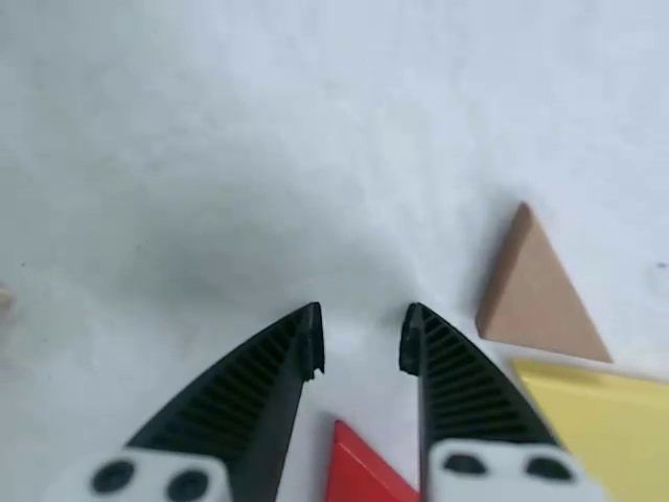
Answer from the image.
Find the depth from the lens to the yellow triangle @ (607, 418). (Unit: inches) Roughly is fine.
Approx. 5 in
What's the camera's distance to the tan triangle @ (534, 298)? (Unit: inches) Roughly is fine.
Approx. 4 in
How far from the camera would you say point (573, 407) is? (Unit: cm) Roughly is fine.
Approx. 12 cm
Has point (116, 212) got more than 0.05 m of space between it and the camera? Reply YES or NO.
YES
